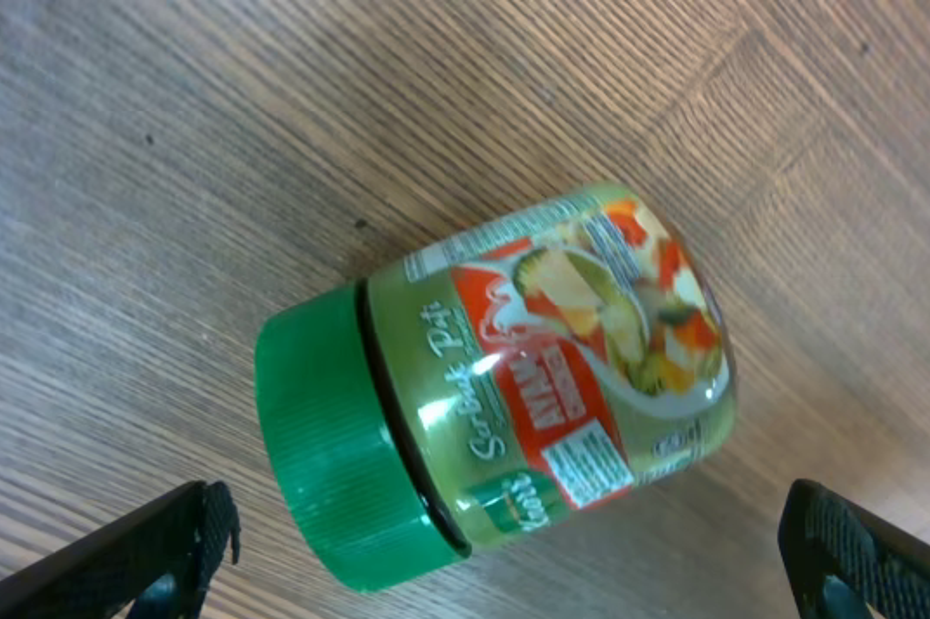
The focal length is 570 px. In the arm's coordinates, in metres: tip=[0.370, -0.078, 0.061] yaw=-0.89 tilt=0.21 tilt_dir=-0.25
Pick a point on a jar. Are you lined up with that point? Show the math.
Jar: at (497, 382)
Where the gripper would land: (489, 489)
Error right in the picture ≈ 0.002 m
Error up in the picture ≈ 0.019 m
Picture right, in the arm's axes = (cos(yaw), sin(yaw)) = (cos(-0.89), sin(-0.89)) = (0.629, -0.777)
Picture up, in the arm's axes = (-sin(yaw), cos(yaw)) = (0.777, 0.629)
Move = error right * picture right + error up * picture up = 0.002 * (0.629, -0.777) + 0.019 * (0.777, 0.629) = (0.016, 0.010) m
Target = tip + move = (0.370, -0.078) + (0.016, 0.010) = (0.386, -0.068) m
Length of the move = sqrt(0.016^2 + 0.010^2) = 0.019 m
Lined up (within 0.02 m)? 0.019 < 0.02, so yes
